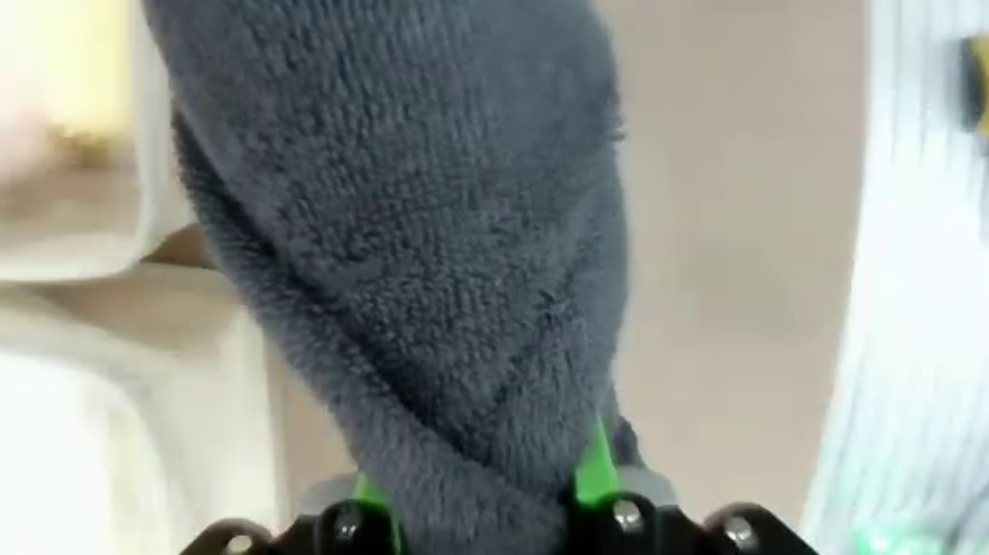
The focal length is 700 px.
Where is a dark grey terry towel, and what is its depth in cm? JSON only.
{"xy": [384, 41], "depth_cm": 8.8}
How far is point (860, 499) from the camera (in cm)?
55.1
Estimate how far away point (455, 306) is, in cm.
10.3
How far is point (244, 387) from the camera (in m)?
0.340
